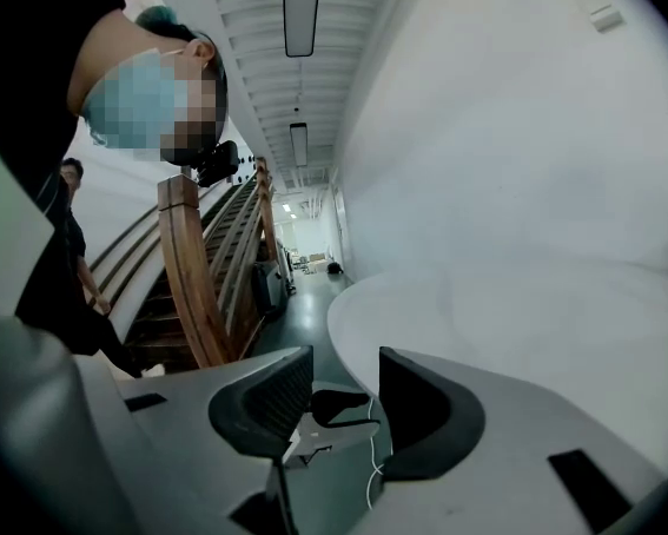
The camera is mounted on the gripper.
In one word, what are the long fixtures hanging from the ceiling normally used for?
Lighting
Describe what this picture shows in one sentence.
A person in a light blue face mask leans in at the upper left of a white-walled indoor space, with another person near a wooden staircase, dark-backed chairs and pale tables in front, and a long hallway behind.
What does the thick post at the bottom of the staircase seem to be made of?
It seems to be made of wood.
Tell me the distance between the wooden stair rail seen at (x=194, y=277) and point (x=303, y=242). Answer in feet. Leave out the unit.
12.5
